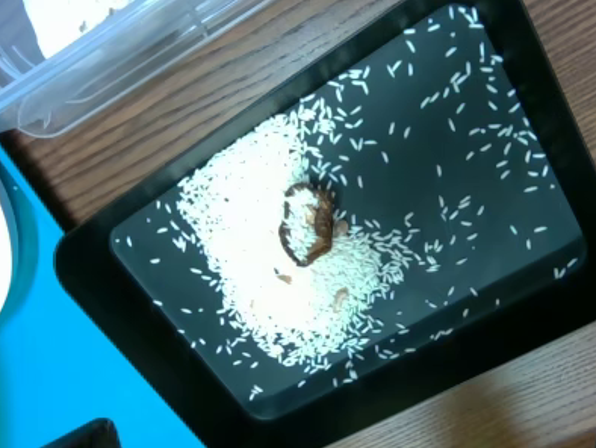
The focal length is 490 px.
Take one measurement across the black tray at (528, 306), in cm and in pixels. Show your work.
Real size ≈ 27.3 cm
Edge pixels: (115, 343), (573, 125)
Size in the image = √((573 - 115)² + (343 - 125)²) = 507 px
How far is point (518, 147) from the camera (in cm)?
26.7
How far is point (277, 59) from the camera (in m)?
0.26
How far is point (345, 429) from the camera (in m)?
0.31
